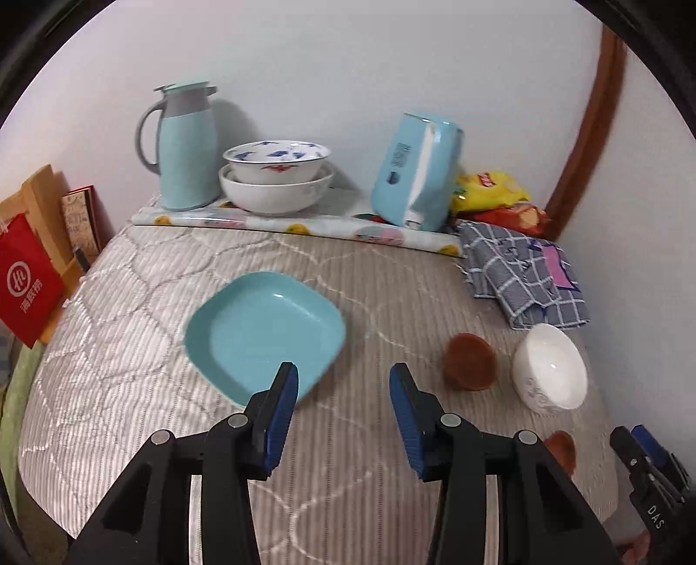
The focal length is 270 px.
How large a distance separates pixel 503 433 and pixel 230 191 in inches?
19.63

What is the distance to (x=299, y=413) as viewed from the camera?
23.8 centimetres

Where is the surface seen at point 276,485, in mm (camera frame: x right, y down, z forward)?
(-59, 161, 190)

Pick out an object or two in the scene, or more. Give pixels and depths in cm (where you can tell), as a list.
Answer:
- blue tissue box (418, 174)
- teal jug (187, 148): 34.1 cm
- small brown bowl (470, 361): 28.3 cm
- checked cloth (527, 274): 37.9 cm
- red bag (26, 283)
- white bowl (550, 367): 27.8 cm

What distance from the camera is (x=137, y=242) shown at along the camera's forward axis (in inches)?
13.99

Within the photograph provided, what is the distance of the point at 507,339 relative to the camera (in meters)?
0.334

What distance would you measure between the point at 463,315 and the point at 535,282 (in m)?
0.172

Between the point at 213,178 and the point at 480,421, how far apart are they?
0.566 m

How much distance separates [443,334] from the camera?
1.066 feet

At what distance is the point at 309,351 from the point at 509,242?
0.373 metres

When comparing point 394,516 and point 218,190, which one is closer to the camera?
point 394,516

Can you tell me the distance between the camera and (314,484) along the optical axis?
196 millimetres

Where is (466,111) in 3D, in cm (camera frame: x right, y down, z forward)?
(25.1, -39.0, 40.2)

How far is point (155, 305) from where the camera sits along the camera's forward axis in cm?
28.8

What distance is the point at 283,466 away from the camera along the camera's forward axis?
20.3cm

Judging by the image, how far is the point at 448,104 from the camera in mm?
395

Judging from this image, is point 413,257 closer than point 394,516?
No
